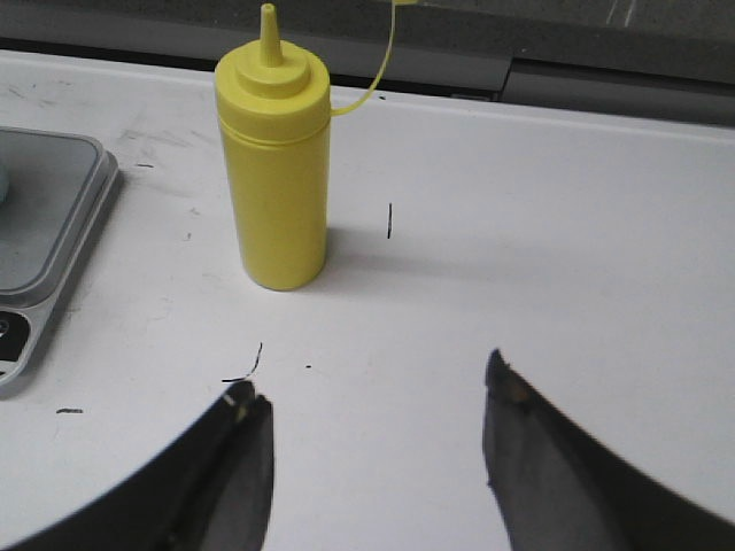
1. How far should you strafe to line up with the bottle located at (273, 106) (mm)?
left: 50
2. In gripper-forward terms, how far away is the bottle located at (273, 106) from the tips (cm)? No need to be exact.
20
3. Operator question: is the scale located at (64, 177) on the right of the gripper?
no
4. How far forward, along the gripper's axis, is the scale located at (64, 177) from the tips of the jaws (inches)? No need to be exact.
12
